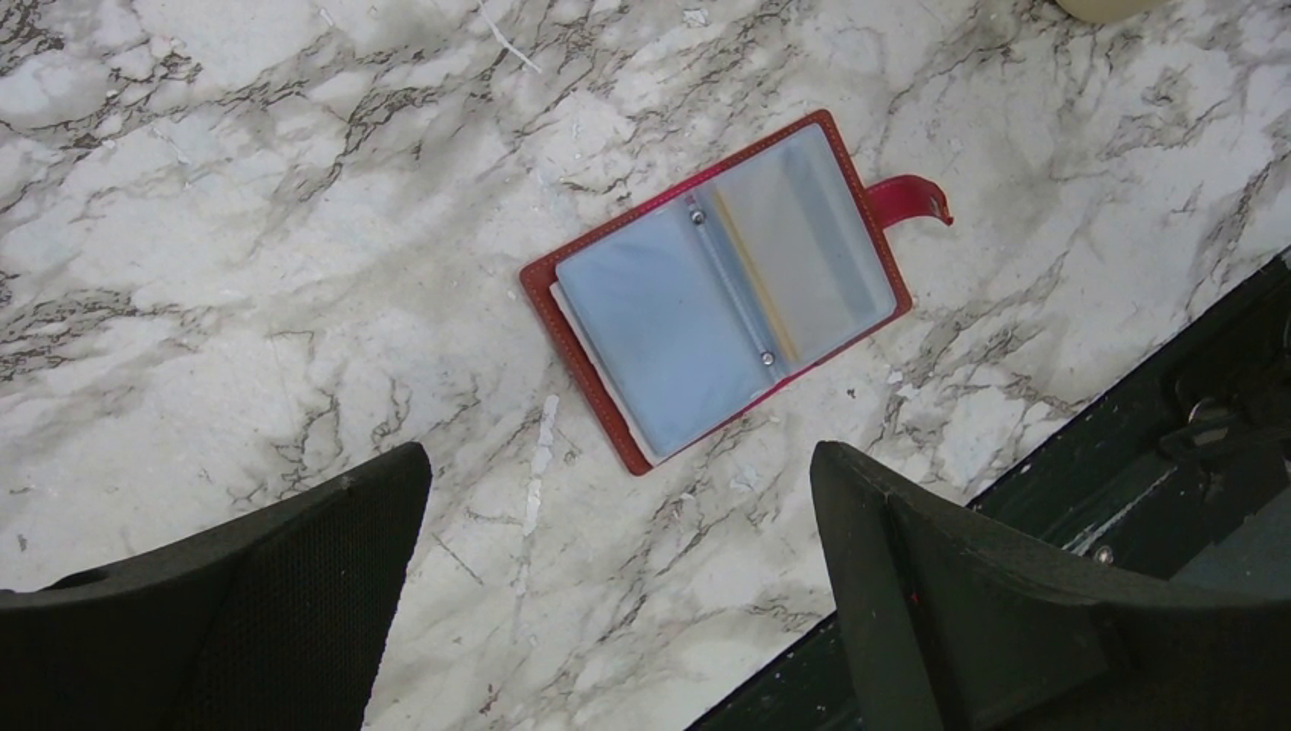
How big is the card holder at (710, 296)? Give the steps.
Actual size ≈ 18.0 cm
Opposite edges: (575, 375), (912, 177)
Apparent size = √((912 − 575)² + (375 − 177)²) = 391 px
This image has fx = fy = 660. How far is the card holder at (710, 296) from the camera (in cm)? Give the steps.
Depth = focal length × actual size / apparent size = 660 × 18.0 / 391 = 30.4 cm
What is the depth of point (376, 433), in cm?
26.9
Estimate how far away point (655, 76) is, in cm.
28.1
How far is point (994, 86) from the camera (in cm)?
32.2
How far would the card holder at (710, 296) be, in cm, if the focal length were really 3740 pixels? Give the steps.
Depth = focal length × actual size / apparent size = 3740 × 18.0 / 391 = 172.2 cm
